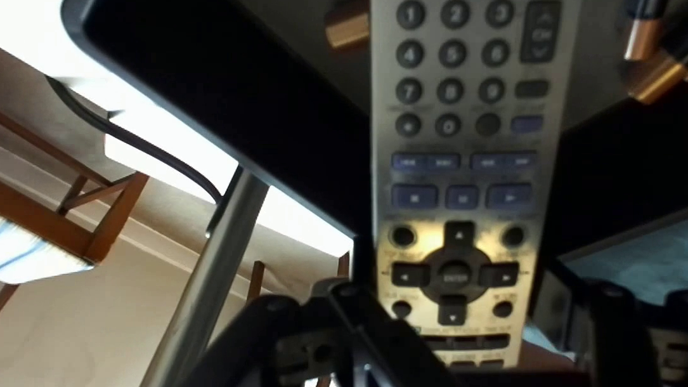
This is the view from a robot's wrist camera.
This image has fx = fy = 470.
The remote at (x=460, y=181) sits 12.6 cm from the camera.
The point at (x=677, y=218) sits 12.5 cm from the camera.
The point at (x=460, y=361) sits 15.4 cm from the camera.
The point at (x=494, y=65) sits 11.2 cm from the camera.
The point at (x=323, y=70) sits 17.9 cm from the camera.
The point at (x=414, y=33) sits 11.0 cm from the camera.
